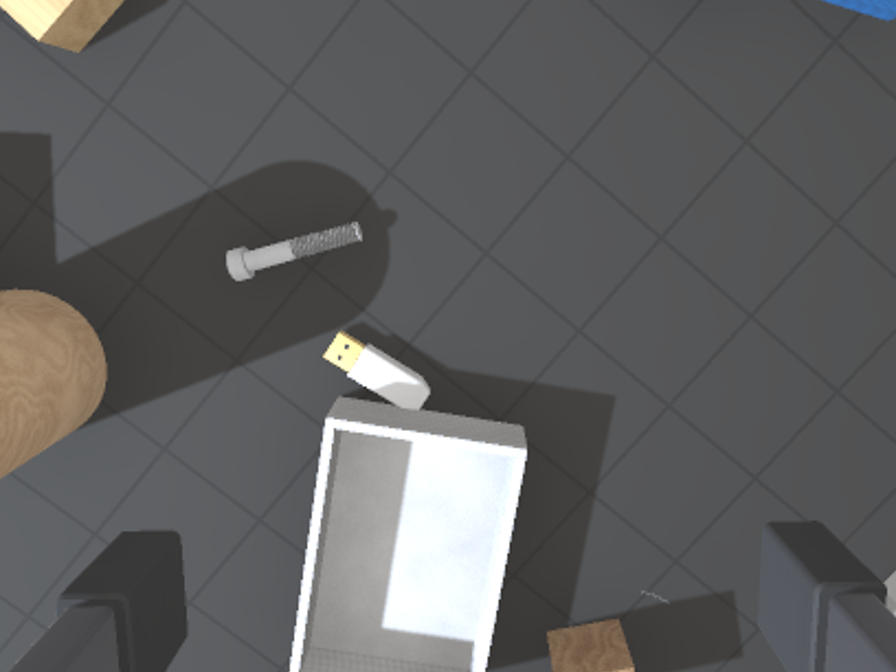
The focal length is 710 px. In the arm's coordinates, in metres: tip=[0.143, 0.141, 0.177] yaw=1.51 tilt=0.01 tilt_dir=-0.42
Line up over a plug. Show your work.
Plug: at (378, 372)
Where the gripper would land: (473, 326)
Gap right in the image: about -0.037 m
Gap up in the image: about -0.016 m
Image right, in the arm's axes = (cos(yaw), sin(yaw)) = (cos(1.51), sin(1.51)) = (0.061, 0.998)
Image up, in the arm's axes = (-sin(yaw), cos(yaw)) = (-0.998, 0.061)
Move = gap right * image right + gap up * image up = -0.037 * (0.061, 0.998) + (-0.016) * (-0.998, 0.061) = (0.014, -0.038) m
Goal = tip + move = (0.143, 0.141) + (0.014, -0.038) = (0.157, 0.103) m
Distance to move = sqrt(0.014^2 + (-0.038)^2) = 0.040 m
Lined up already (within 0.02 m)? 0.040 >= 0.02, so no
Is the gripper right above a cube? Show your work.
Cube: at (591, 662)
Where the gripper would land: (473, 326)
Gap right in the image: about 0.047 m
Gap up in the image: about -0.133 m
Image right, in the arm's axes = (cos(yaw), sin(yaw)) = (cos(1.51), sin(1.51)) = (0.061, 0.998)
Image up, in the arm's axes = (-sin(yaw), cos(yaw)) = (-0.998, 0.061)
Move = gap right * image right + gap up * image up = 0.047 * (0.061, 0.998) + (-0.133) * (-0.998, 0.061) = (0.136, 0.039) m
Goal = tip + move = (0.143, 0.141) + (0.136, 0.039) = (0.279, 0.180) m
Distance to move = sqrt(0.136^2 + 0.039^2) = 0.141 m
Lined up (within 0.02 m)? 0.141 >= 0.02, so no
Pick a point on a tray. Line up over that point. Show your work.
Tray: at (405, 554)
Where the gripper would land: (473, 326)
Gap right in the image: about -0.029 m
Gap up in the image: about -0.098 m
Image right, in the arm's axes = (cos(yaw), sin(yaw)) = (cos(1.51), sin(1.51)) = (0.061, 0.998)
Image up, in the arm's axes = (-sin(yaw), cos(yaw)) = (-0.998, 0.061)
Move = gap right * image right + gap up * image up = -0.029 * (0.061, 0.998) + (-0.098) * (-0.998, 0.061) = (0.096, -0.035) m
Goal = tip + move = (0.143, 0.141) + (0.096, -0.035) = (0.239, 0.106) m
Distance to move = sqrt(0.096^2 + (-0.035)^2) = 0.102 m
Lined up already (within 0.02 m)? 0.102 >= 0.02, so no
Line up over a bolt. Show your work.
Bolt: at (288, 251)
Where the gripper would land: (473, 326)
Gap right in the image: about -0.070 m
Gap up in the image: about 0.032 m
Image right, in the arm's axes = (cos(yaw), sin(yaw)) = (cos(1.51), sin(1.51)) = (0.061, 0.998)
Image up, in the arm's axes = (-sin(yaw), cos(yaw)) = (-0.998, 0.061)
Move = gap right * image right + gap up * image up = -0.070 * (0.061, 0.998) + 0.032 * (-0.998, 0.061) = (-0.036, -0.068) m
Goal = tip + move = (0.143, 0.141) + (-0.036, -0.068) = (0.107, 0.073) m
Distance to move = sqrt((-0.036)^2 + (-0.068)^2) = 0.077 m
Lined up already (within 0.02 m)? 0.077 >= 0.02, so no
